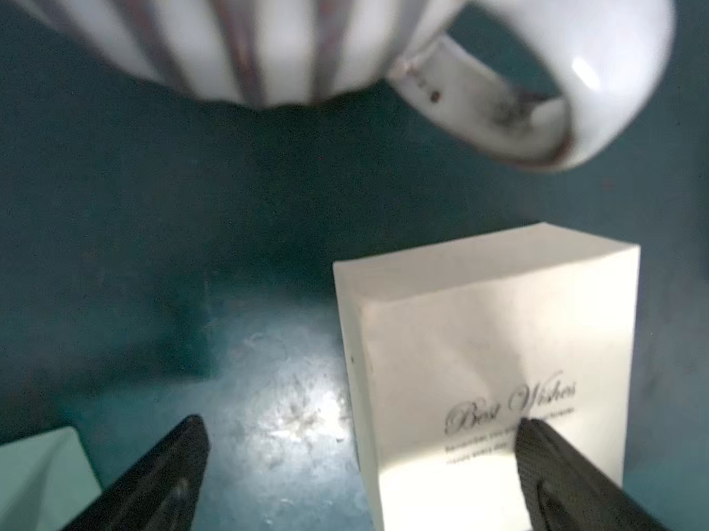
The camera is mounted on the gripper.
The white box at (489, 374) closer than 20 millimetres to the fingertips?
No.
